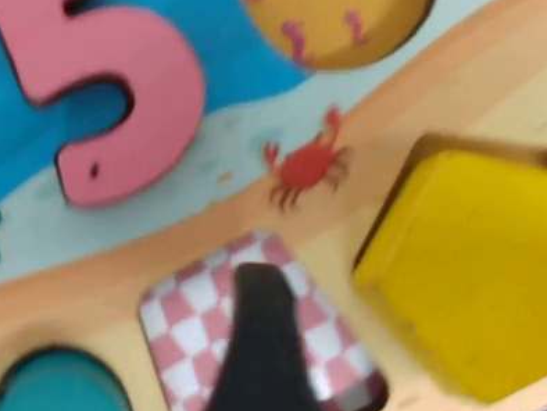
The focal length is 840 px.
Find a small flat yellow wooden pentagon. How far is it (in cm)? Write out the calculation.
Location: (483, 272)
Edges: (473, 139), (473, 397)
Span in pixels = 397 - 139 = 258 px
Physical span ≈ 3.7 cm
Depth = focal length · physical span / span in pixels = 840 · 3.7 / 258 = 12.0 cm
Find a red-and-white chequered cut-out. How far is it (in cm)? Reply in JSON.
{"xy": [193, 307], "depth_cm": 13.6}
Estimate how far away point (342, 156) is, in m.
0.130
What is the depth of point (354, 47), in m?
0.130
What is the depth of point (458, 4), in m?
0.128
